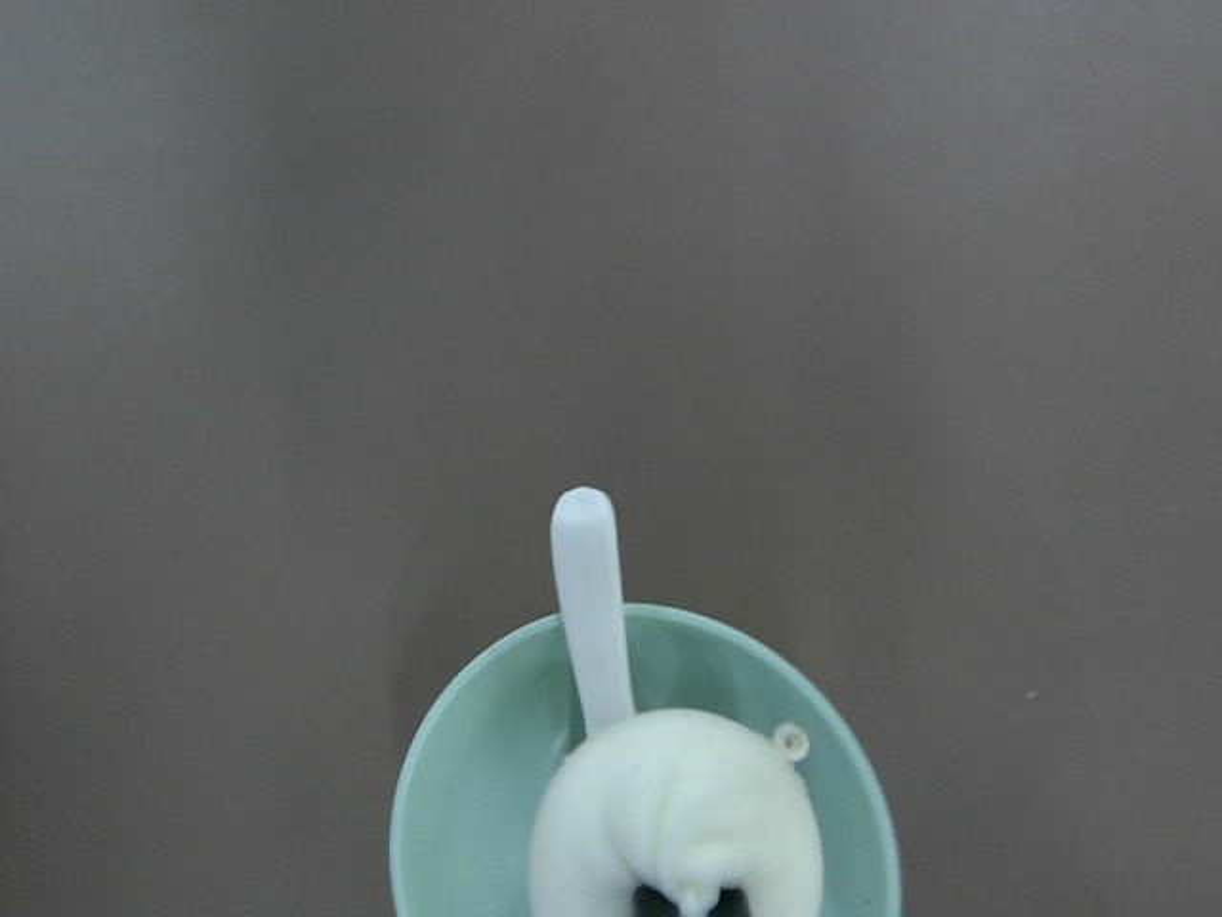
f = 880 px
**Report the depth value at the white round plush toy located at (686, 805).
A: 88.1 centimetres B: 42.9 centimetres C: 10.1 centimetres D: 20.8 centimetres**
D

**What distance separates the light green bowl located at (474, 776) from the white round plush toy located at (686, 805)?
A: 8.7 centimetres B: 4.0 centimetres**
A

